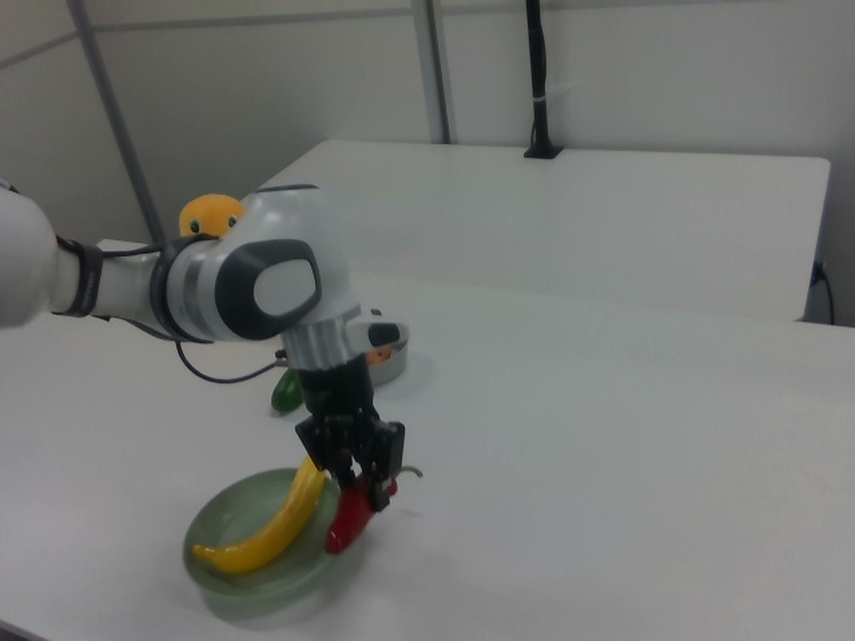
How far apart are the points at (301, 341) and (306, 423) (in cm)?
13.8
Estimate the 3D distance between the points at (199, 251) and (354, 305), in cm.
16.4
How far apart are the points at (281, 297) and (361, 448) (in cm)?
20.8
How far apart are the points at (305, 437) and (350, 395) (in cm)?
10.6
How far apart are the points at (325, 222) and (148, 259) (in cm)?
17.0
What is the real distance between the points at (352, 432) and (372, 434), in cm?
2.3
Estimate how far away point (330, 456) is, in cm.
87.7
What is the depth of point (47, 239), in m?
0.574
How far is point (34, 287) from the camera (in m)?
0.563
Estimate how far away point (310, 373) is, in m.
0.833
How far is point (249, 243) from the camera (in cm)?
72.2
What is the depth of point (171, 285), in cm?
73.8
